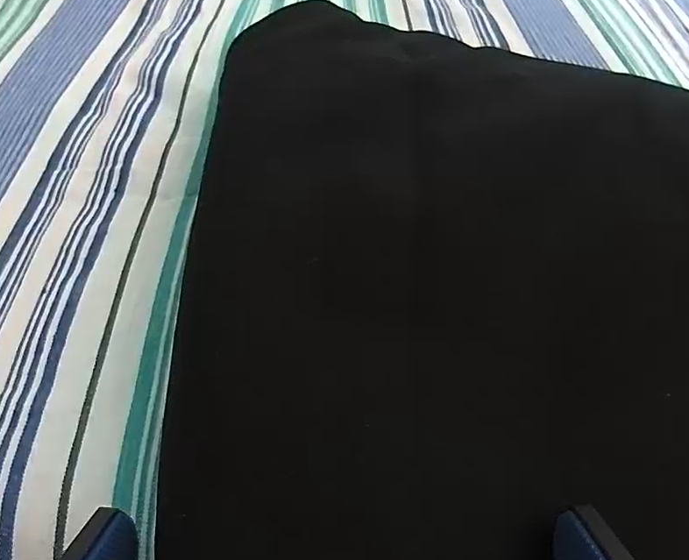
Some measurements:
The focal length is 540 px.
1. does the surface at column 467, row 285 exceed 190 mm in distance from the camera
No
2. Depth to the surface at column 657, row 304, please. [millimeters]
About 138 mm
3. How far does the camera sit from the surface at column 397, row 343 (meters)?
About 0.130 m
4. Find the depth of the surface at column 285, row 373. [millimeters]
About 125 mm
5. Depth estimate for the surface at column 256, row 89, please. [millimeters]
About 188 mm
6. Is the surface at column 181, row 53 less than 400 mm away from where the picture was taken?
Yes
